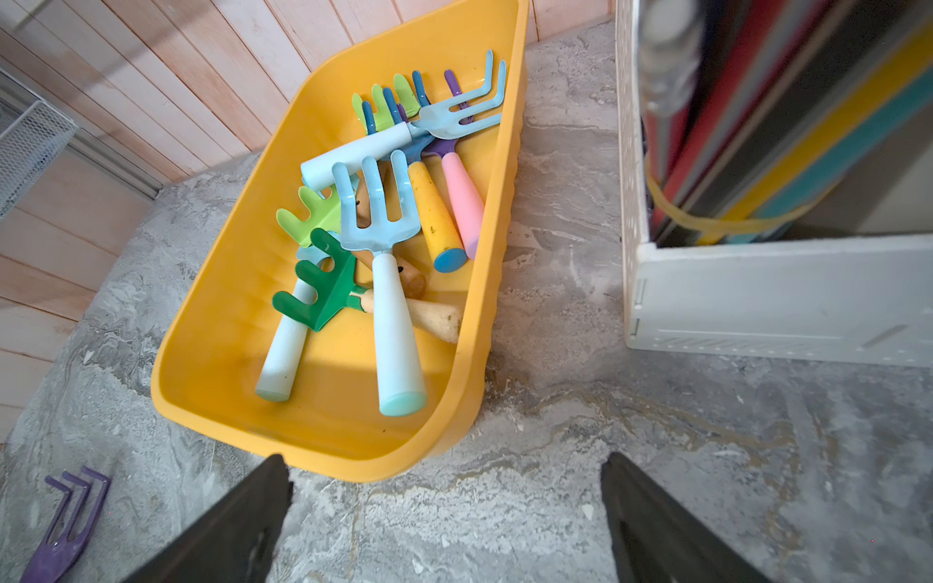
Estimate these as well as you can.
What lateral correction lines the TCP up with the yellow-orange storage box at (212, 282)? Tell me briefly.

Just about 19.4 centimetres left.

In the left-right direction, how far is the purple tines at (60, 552) from the fingers? Tell me briefly.

For the purple tines at (60, 552): 34.8 centimetres left.

How far does the purple tines at (60, 552) lie from the point of view of this shot? Tell me briefly.

Roughly 29.1 centimetres from the viewpoint.

